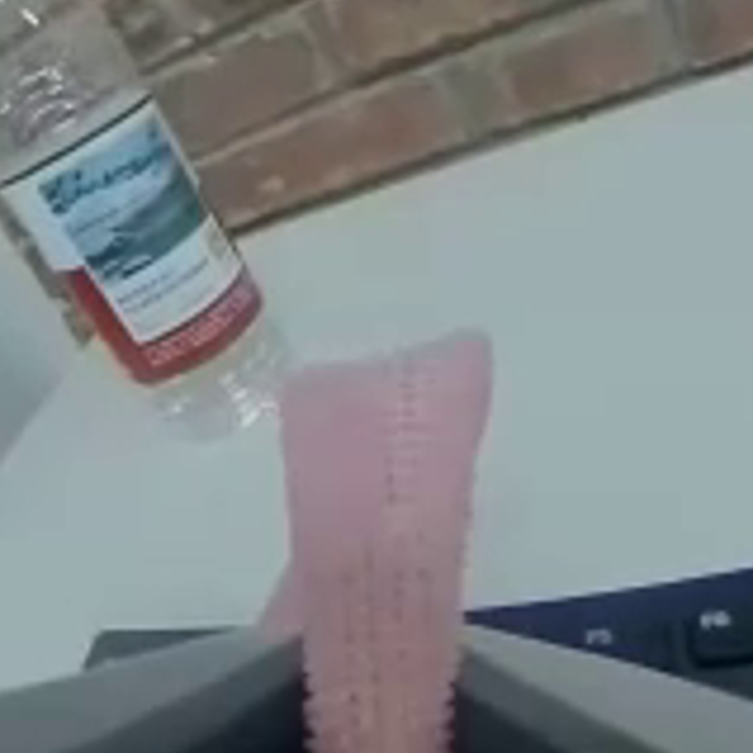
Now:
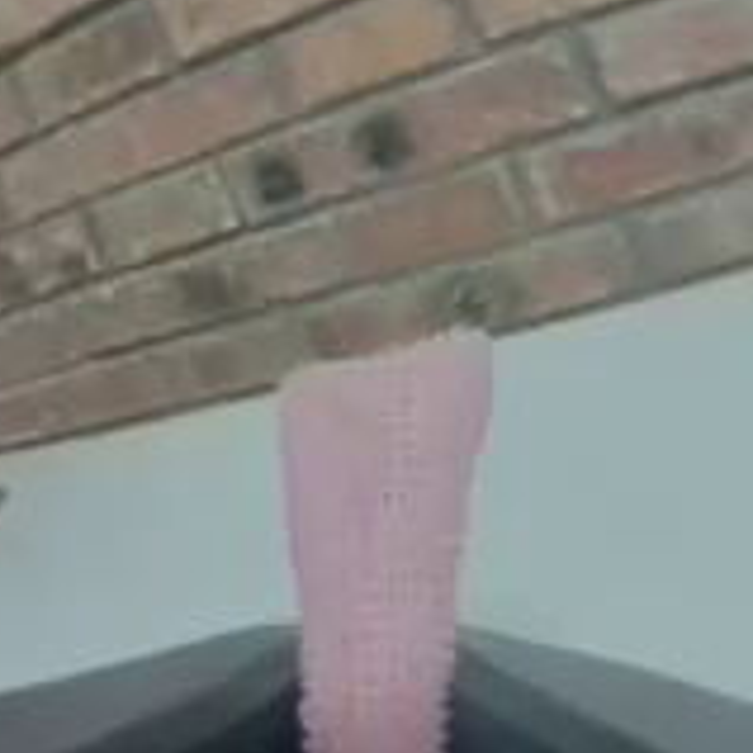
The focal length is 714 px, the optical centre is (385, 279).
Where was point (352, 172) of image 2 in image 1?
out of view
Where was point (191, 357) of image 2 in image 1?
[512, 65]
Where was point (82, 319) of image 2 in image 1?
[351, 22]
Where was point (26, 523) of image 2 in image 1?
[322, 295]
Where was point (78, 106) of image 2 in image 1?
out of view
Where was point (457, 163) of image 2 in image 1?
out of view
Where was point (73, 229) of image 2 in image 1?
out of view
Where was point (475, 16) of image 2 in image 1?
out of view
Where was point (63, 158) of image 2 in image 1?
out of view
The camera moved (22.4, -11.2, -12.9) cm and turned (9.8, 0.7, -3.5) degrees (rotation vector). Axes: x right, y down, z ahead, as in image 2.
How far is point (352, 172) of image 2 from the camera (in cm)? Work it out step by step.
Same point in image 1: out of view, so can't triangulate
Estimated depth ~ 46.2 cm
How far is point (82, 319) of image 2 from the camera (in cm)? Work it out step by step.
Same point in image 1: (351, 22)
Lens distortion: too large to triangulate
Estimated depth ~ 54.3 cm
